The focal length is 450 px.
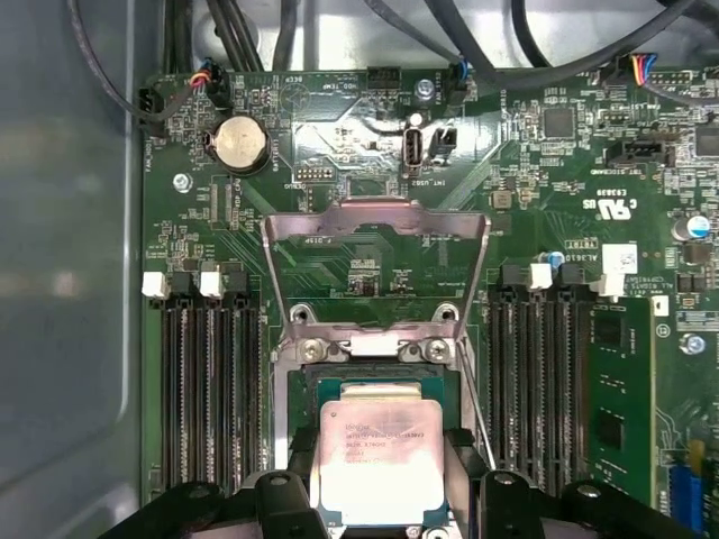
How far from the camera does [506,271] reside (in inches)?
6.02

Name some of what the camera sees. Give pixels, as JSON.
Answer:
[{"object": "cpu cover", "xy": [376, 219]}]

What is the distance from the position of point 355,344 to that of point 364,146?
76mm

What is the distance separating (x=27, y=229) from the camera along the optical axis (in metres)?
0.119

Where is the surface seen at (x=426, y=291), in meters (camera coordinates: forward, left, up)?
(0.170, -0.026, -0.006)

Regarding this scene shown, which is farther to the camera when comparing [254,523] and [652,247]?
[652,247]

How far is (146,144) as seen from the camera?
17.4 centimetres

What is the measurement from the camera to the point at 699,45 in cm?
18.2

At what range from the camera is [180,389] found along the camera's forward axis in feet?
0.555

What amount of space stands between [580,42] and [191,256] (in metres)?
0.183

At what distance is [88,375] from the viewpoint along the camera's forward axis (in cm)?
14.4

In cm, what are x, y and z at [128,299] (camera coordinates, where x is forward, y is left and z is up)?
(16.6, 8.5, -0.9)

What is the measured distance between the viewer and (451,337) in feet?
0.547

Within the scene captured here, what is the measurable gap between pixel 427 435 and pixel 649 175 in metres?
0.130

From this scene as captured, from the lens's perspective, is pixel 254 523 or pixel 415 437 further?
pixel 415 437

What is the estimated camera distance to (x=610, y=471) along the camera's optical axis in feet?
0.488

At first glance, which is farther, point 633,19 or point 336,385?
point 633,19

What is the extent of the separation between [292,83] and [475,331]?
0.119m
